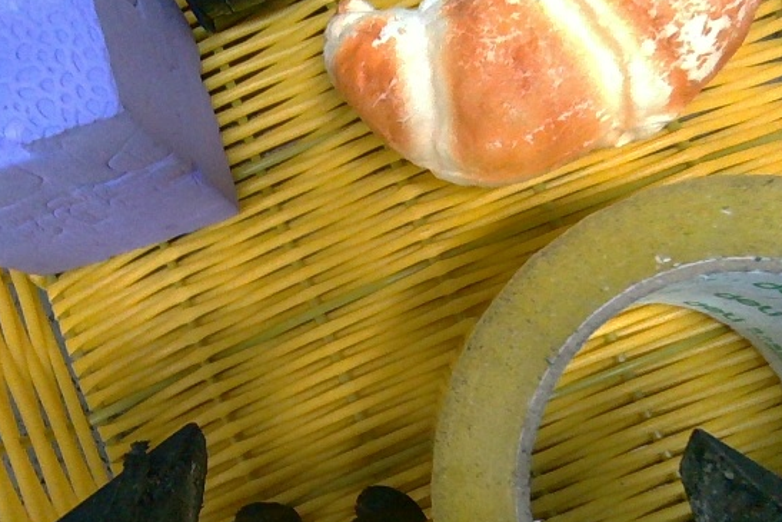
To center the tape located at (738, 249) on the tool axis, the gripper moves 51 millimeters right and 32 millimeters up.
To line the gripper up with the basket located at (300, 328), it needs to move 33 millimeters left.
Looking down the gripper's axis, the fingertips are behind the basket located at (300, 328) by 56 millimeters.
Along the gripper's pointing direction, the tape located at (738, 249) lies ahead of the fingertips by 14 millimeters.
